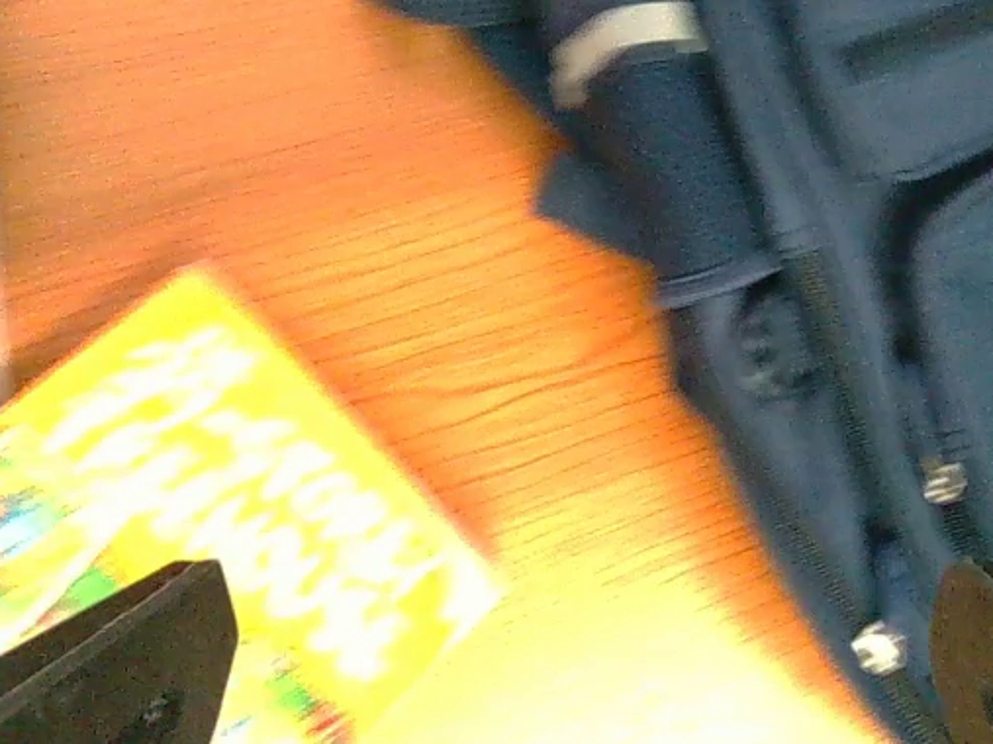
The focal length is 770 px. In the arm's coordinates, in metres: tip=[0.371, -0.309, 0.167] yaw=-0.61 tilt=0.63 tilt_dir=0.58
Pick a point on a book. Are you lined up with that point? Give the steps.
Book: pixel (181, 441)
Where the gripper would land if lowered straight down: (454, 510)
Gap right in the image: about -0.076 m
Gap up in the image: about 0.021 m
Image right, in the arm's axes = (cos(yaw), sin(yaw)) = (cos(-0.61), sin(-0.61)) = (0.820, -0.573)
Image up, in the arm's axes = (-sin(yaw), cos(yaw)) = (0.573, 0.820)
Move = gap right * image right + gap up * image up = -0.076 * (0.820, -0.573) + 0.021 * (0.573, 0.820) = (-0.050, 0.061) m
Goal = tip + move = (0.371, -0.309) + (-0.050, 0.061) = (0.321, -0.248) m
Distance to move = sqrt((-0.050)^2 + 0.061^2) = 0.079 m
Lined up (within 0.02 m)? 0.079 >= 0.02, so no
